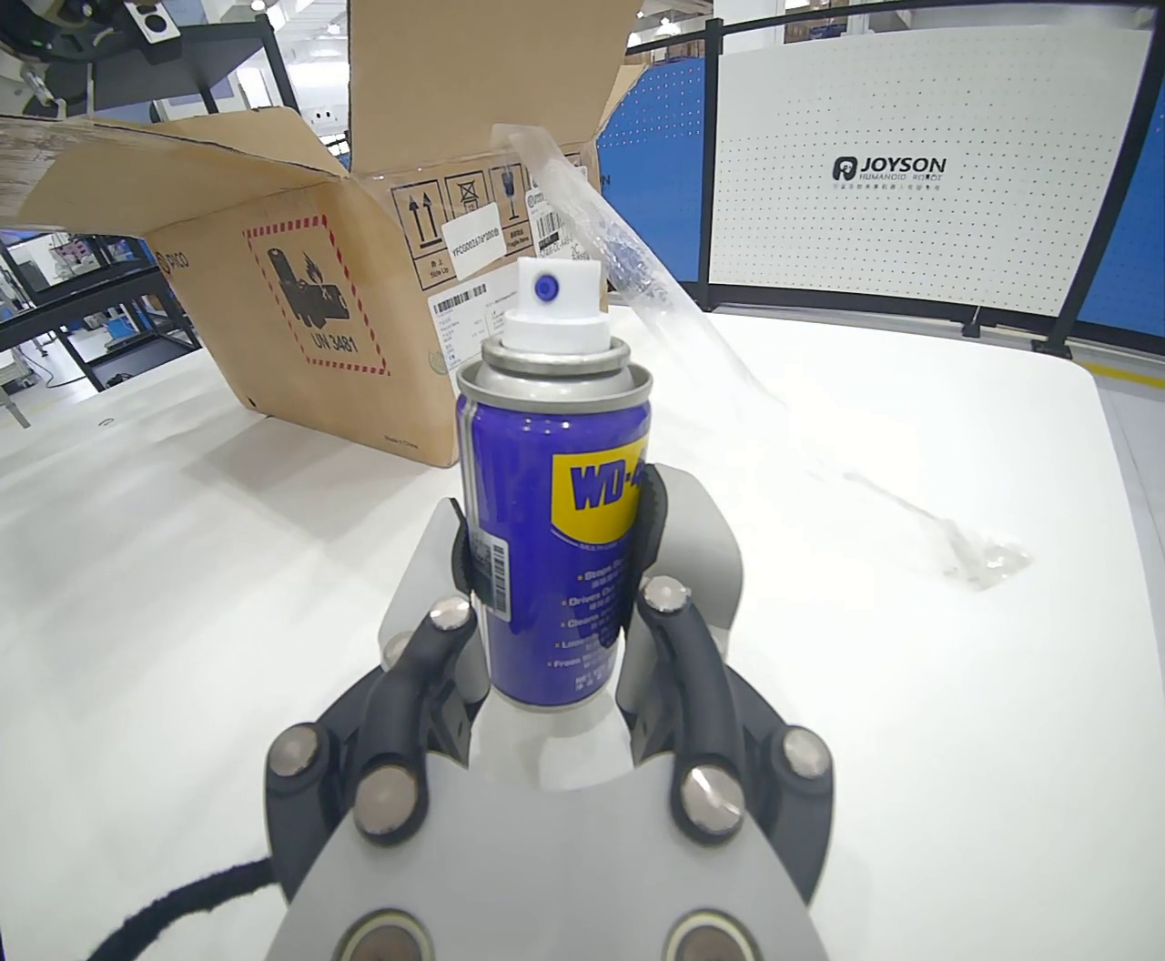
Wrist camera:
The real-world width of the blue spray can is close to 3.9cm.
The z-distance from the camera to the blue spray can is 8.3cm.
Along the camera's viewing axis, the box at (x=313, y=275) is 24.7cm out.
